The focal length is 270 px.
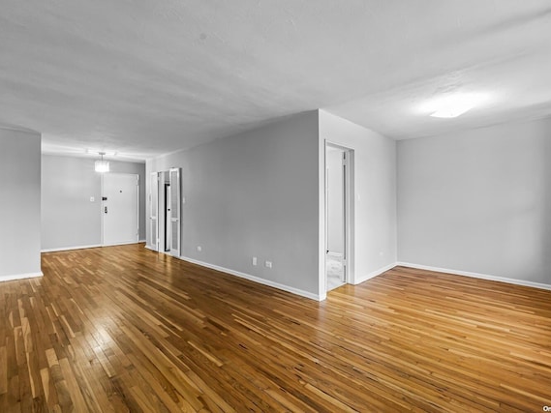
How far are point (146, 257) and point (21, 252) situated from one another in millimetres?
2324

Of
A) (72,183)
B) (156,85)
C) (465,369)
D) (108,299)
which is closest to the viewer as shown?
(465,369)

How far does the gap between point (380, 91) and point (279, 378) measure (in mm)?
3065

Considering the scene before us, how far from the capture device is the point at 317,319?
3174 mm

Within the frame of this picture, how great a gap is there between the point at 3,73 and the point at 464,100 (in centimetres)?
502

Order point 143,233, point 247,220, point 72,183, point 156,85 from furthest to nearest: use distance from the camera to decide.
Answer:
point 143,233, point 72,183, point 247,220, point 156,85

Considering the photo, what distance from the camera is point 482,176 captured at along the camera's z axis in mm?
4785

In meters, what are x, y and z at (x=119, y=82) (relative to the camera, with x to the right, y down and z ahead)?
(-1.61, -1.28, 2.86)

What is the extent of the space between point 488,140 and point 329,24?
14.2 feet

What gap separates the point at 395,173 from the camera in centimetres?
580

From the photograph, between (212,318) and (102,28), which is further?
(212,318)

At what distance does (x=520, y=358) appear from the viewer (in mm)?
2388

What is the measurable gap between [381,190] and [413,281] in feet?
5.70

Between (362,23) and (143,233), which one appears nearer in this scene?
(362,23)

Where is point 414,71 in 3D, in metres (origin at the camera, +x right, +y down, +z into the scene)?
(1.34, -1.30, 2.63)

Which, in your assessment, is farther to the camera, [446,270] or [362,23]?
[446,270]

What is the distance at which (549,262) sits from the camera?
165 inches

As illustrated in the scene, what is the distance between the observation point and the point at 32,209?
5056 millimetres

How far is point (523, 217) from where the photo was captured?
4.42 m

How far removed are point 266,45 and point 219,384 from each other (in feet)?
8.64

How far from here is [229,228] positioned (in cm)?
525

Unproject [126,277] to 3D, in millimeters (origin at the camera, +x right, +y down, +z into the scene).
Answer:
(-2706, 1287, 5007)

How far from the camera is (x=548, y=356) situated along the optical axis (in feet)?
7.90
